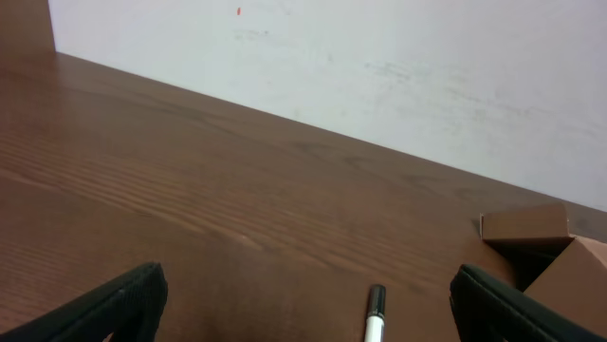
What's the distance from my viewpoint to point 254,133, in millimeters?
Roughly 542 millimeters.

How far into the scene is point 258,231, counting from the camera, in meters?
Roughly 0.348 meters.

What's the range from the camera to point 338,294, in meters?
Roughly 0.302 meters.

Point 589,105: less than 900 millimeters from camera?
Yes.

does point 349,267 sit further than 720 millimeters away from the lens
No.

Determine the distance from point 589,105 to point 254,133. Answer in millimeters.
Roughly 585 millimeters.

